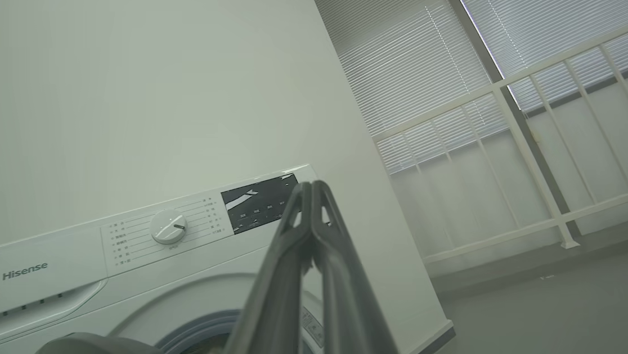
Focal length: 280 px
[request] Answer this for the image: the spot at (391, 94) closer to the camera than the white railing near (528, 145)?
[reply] Nope.
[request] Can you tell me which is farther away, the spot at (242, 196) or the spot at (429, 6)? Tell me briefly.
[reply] The spot at (429, 6) is further away.
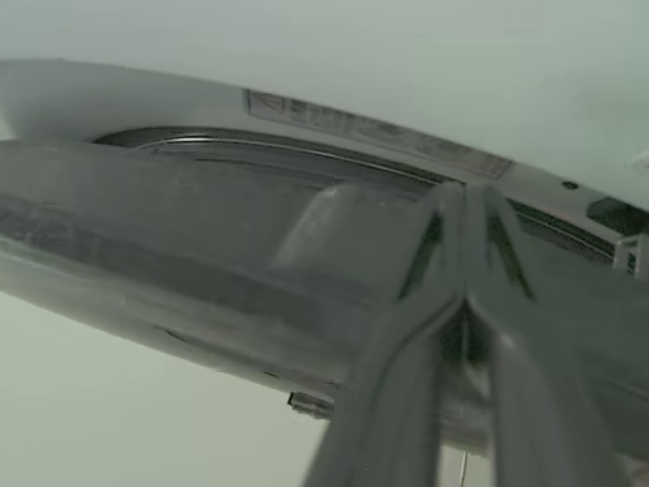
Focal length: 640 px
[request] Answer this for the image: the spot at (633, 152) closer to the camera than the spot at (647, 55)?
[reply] Nope.
